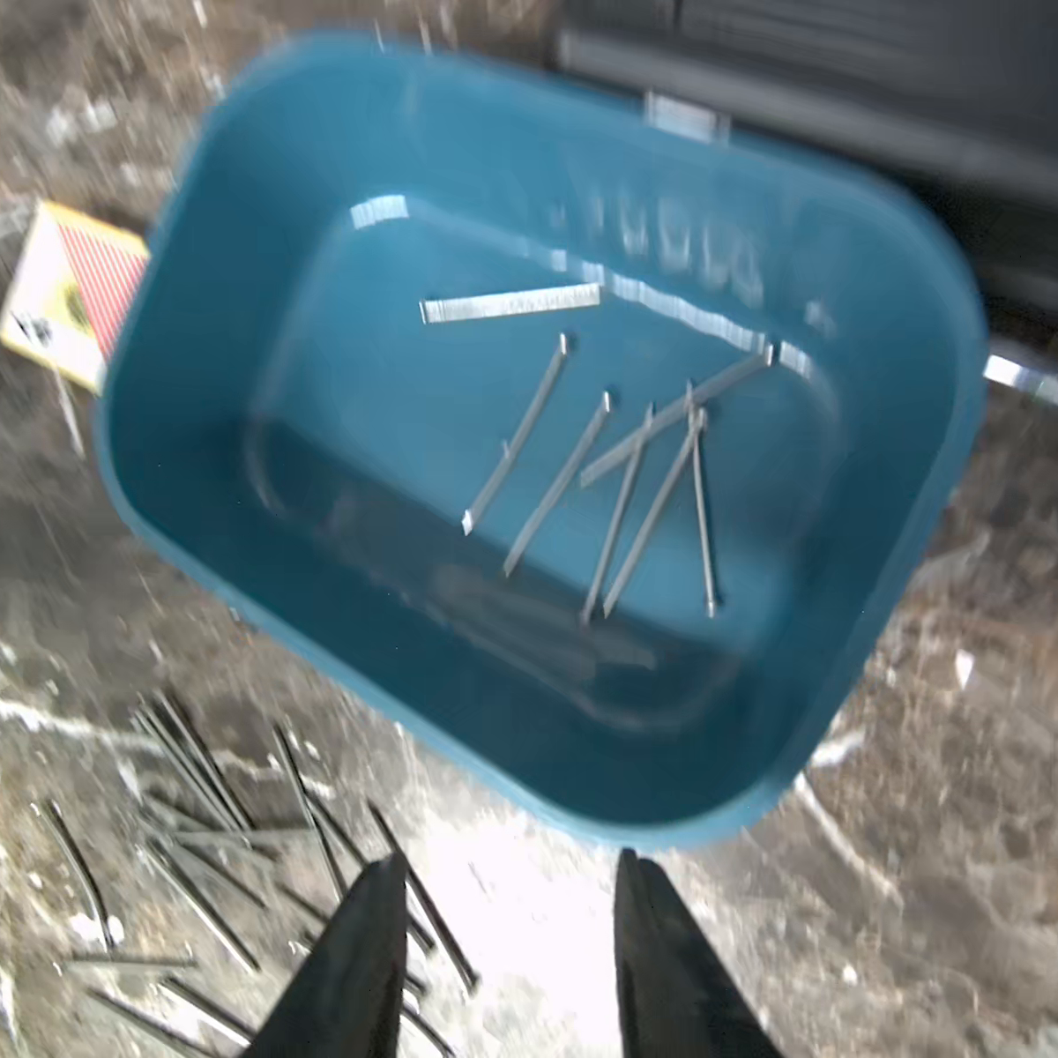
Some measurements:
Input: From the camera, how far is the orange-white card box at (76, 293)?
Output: ~27.6 cm.
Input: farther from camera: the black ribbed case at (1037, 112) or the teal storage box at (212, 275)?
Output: The teal storage box.
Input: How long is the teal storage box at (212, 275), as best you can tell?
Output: ~24.6 cm.
